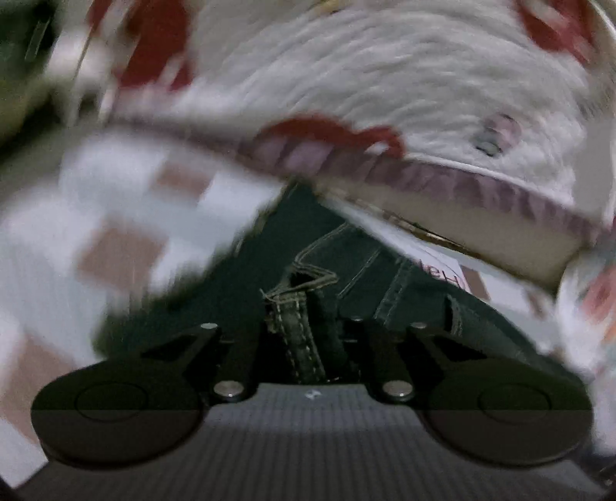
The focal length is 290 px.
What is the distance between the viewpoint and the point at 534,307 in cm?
40.1

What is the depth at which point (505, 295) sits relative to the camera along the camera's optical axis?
391mm

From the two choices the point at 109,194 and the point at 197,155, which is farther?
the point at 197,155

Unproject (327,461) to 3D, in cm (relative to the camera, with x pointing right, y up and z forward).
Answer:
(0.3, -4.1, 4.2)

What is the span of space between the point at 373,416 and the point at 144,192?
320mm

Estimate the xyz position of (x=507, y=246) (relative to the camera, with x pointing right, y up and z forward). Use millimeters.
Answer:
(357, -7, 438)

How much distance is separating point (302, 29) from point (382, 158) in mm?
196

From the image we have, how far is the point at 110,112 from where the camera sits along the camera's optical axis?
12.60 inches

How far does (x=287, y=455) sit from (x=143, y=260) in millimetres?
229

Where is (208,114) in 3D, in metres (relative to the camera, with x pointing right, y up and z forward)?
(-0.134, 0.168, 0.337)

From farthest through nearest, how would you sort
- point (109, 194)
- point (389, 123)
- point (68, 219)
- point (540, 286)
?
point (540, 286), point (389, 123), point (109, 194), point (68, 219)

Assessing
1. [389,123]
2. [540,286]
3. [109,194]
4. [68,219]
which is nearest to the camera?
[68,219]

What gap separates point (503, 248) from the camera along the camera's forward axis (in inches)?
17.46

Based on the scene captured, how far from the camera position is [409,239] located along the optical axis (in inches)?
15.93

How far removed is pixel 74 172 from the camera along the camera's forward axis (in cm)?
26.3

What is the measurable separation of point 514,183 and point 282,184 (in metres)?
0.35

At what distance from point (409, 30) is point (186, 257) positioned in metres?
0.35

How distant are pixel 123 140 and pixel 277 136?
232mm

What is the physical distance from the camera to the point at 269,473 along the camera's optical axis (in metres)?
0.04

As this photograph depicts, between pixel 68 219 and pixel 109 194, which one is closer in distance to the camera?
pixel 68 219

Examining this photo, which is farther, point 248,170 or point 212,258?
point 248,170

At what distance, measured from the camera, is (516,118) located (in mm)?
310

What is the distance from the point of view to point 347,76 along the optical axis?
305 millimetres
